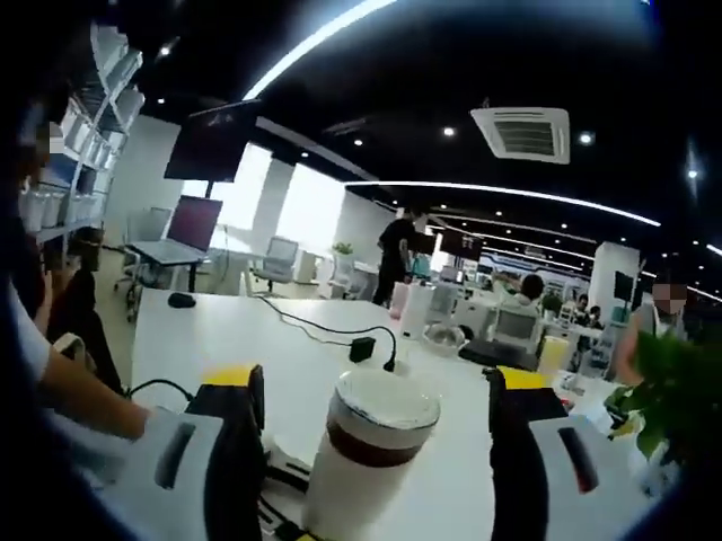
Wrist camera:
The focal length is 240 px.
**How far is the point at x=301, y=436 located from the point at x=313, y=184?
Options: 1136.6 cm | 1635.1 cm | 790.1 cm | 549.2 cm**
549.2 cm

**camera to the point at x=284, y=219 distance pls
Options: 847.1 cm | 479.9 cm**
479.9 cm

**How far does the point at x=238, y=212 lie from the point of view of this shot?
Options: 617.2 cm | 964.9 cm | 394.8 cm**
394.8 cm

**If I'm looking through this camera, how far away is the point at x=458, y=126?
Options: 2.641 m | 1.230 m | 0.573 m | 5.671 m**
2.641 m

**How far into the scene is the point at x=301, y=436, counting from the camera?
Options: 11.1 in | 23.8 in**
11.1 in

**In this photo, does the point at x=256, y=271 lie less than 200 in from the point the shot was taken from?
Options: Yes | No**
Yes

